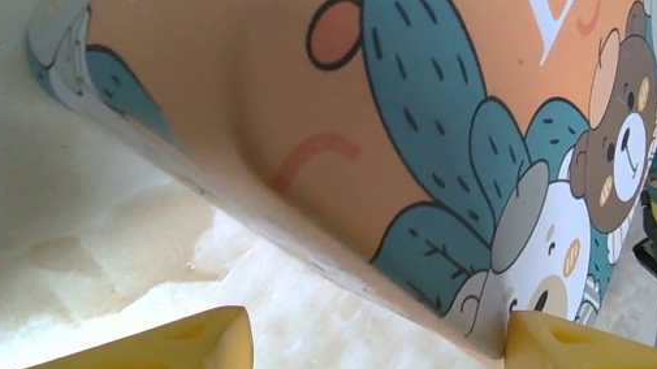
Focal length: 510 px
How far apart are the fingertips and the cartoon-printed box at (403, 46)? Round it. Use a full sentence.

The distance separating the cartoon-printed box at (403, 46) from the fingertips is 2 inches.

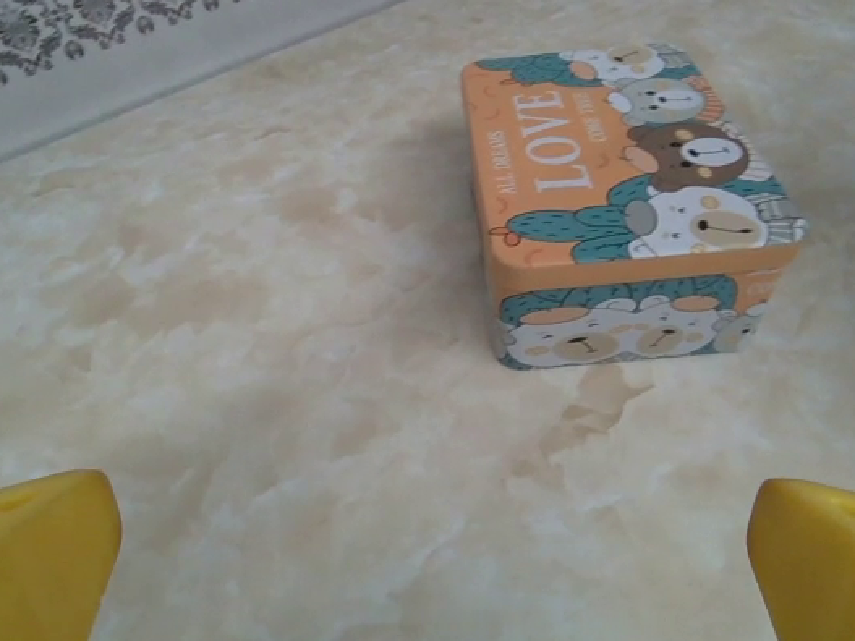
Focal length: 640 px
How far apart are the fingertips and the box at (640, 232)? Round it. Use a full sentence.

The distance separating the box at (640, 232) from the fingertips is 8 inches.

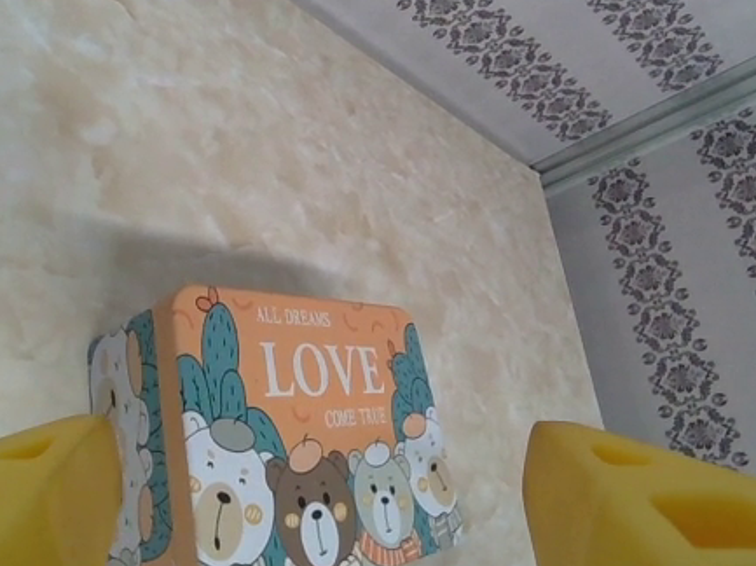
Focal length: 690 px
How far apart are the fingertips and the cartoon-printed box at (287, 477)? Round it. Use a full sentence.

The distance separating the cartoon-printed box at (287, 477) from the fingertips is 8 inches.

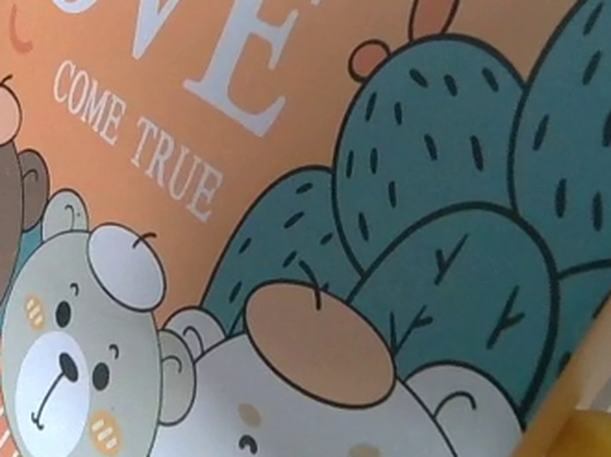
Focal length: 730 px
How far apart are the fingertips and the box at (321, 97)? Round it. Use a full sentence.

The distance separating the box at (321, 97) from the fingertips is 2 inches.

